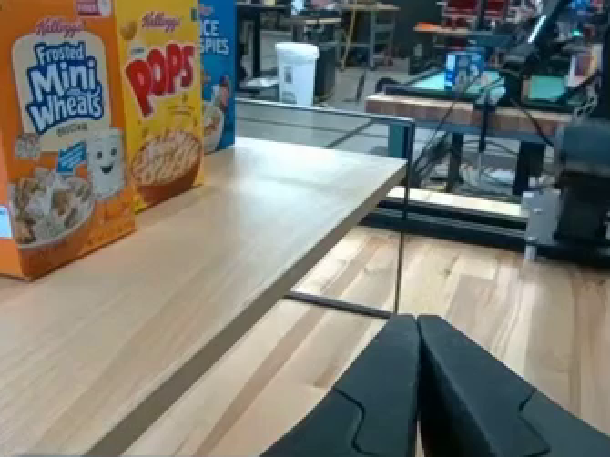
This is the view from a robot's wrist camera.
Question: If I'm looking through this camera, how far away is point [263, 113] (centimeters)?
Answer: It's roughly 485.8 cm from the lens.

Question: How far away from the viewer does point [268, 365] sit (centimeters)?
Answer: The depth is 46.3 cm.

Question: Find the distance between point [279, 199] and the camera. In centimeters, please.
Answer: 37.7 cm or so.

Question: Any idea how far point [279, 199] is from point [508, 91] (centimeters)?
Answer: It comes to 159.2 cm.

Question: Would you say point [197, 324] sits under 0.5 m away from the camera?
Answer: Yes

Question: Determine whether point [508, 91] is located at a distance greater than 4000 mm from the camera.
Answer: No

